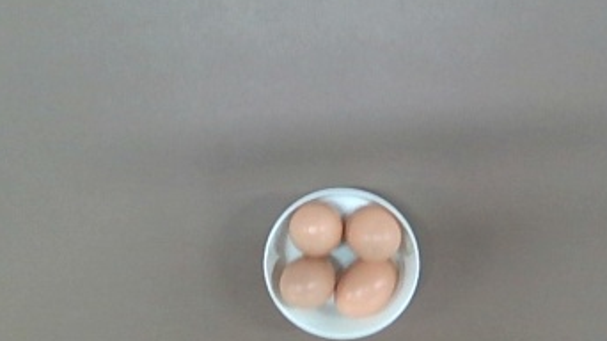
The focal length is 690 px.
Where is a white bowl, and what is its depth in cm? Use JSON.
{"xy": [325, 320], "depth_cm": 54.0}
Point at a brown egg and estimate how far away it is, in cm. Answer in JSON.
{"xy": [368, 283], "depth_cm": 52.5}
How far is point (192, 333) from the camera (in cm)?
58.4
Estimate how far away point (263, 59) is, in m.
0.540
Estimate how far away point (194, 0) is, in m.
0.532
